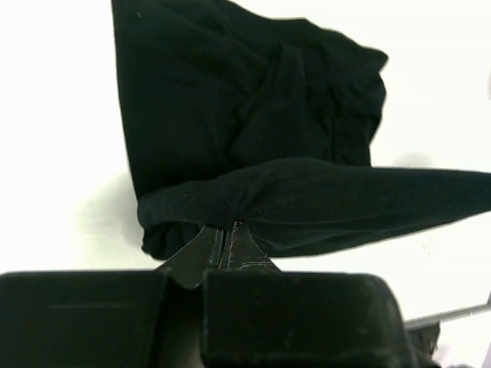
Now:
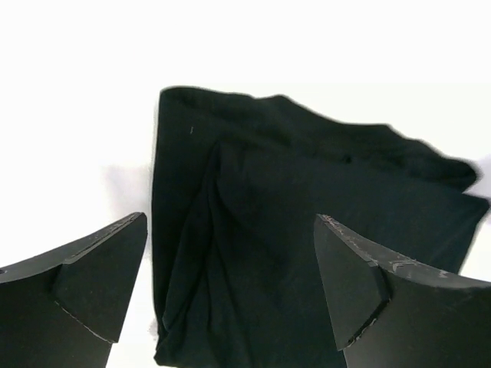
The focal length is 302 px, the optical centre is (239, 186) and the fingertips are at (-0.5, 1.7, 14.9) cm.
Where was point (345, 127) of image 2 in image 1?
[271, 21]
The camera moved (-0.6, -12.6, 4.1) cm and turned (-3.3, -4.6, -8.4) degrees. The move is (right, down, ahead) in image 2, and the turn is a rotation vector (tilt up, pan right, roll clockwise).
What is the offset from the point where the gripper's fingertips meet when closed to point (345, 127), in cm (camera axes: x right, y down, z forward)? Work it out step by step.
Same point in image 1: (271, 21)
Lens distortion: small
Corrected for the turn = (271, 21) rotated by (3.3, 4.6, 8.4) degrees = (324, 4)
Parallax in y = 4 - 127 = -123 px
Pixels from centre = 4 - 186 = -182 px
Depth = (focal length * move down - pixels from centre * move ahead) / parallax = (302 * (-12.6) - (-182) * 4.1) / (-123) = (-3805.2 - (-746.2)) / (-123) = -3059 / (-123) = 24.9 cm
Right of the camera = (x - centre x) * depth / focal length = (345 - 239) * 24.9 / 302 = 8.7 cm
Down from the camera = (y - centre y) * depth / focal length = (127 - 186) * 24.9 / 302 = -4.9 cm
Offset = (right, down, depth) - fingertips = (8.7, -4.9, 24.9) - (-0.5, 1.7, 14.9) = (9.2, -6.6, 10.0) cm
If I closed now, would that point be between the fingertips? no
